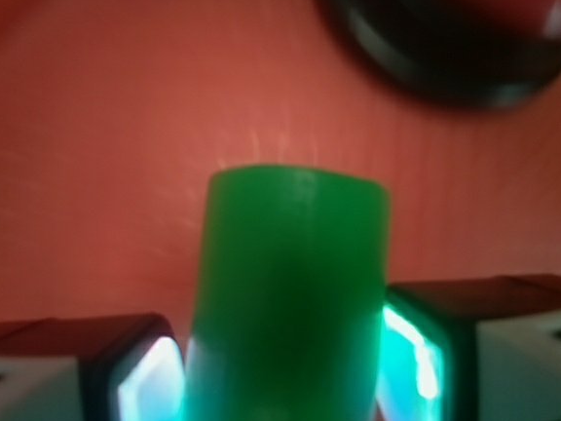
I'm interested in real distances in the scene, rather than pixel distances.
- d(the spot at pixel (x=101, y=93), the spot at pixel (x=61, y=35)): 2.5 cm
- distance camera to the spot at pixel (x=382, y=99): 10.4 cm
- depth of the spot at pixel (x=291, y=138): 10.2 cm
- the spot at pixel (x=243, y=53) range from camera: 10.2 cm
